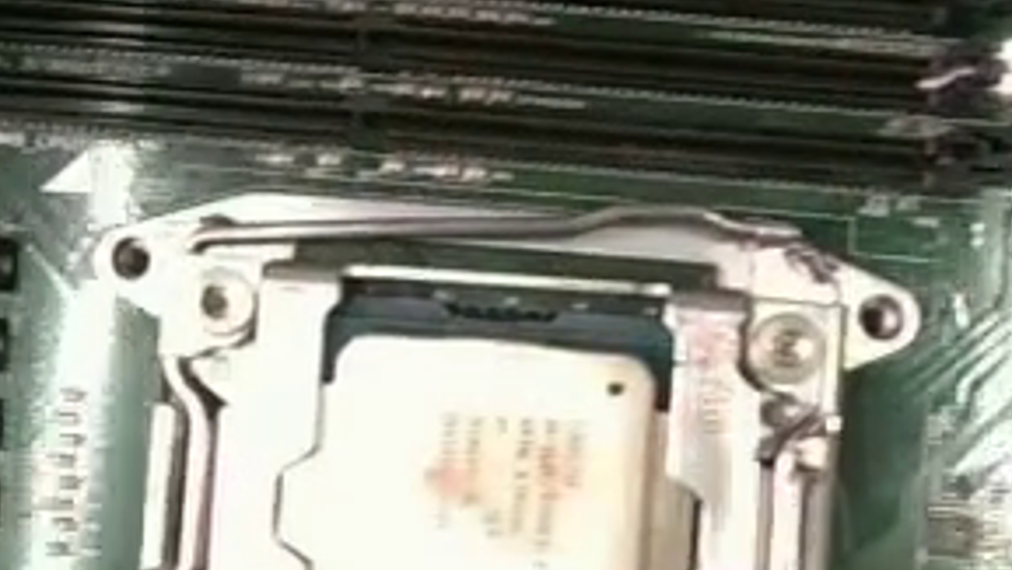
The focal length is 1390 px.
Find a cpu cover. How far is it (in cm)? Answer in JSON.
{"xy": [222, 494], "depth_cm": 16.9}
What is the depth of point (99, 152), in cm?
17.7
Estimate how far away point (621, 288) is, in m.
0.170
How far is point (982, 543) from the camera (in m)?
0.171
